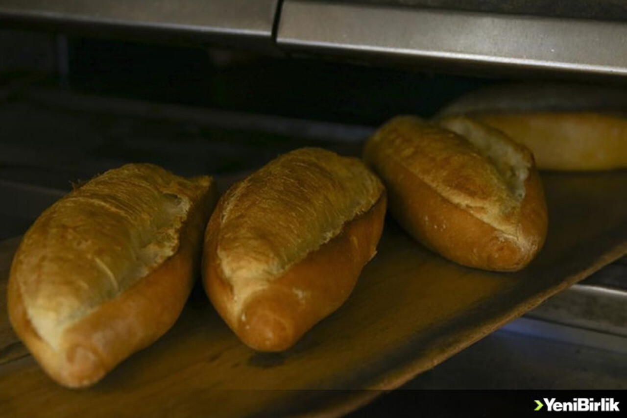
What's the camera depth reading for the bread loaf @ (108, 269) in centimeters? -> 78.9
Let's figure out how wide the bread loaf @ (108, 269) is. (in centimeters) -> 11.1
